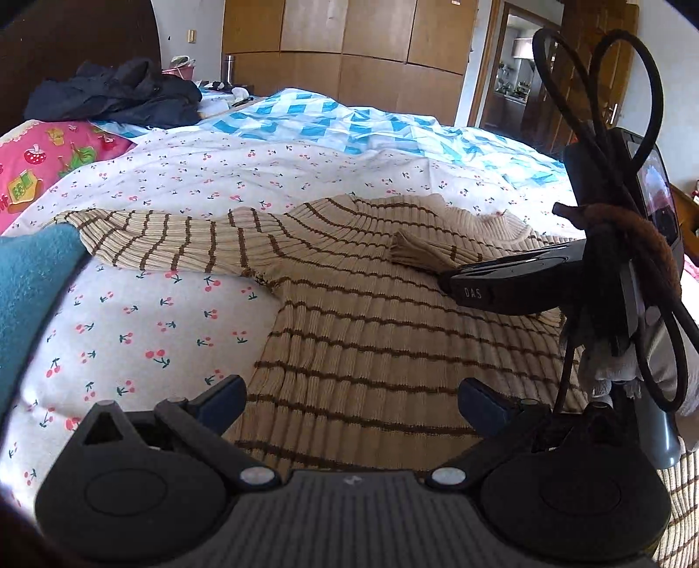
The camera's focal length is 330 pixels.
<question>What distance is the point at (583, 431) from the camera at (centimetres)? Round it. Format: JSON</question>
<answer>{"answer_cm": 7}</answer>
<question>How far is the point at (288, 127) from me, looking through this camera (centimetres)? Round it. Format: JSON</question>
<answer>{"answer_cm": 66}</answer>
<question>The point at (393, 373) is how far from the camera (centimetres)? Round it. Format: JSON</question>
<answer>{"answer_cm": 20}</answer>
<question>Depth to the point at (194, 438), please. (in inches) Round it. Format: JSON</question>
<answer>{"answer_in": 3}</answer>
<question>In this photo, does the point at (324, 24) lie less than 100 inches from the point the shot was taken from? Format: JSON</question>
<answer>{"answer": true}</answer>
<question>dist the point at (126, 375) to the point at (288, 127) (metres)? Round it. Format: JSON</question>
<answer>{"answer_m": 0.67}</answer>
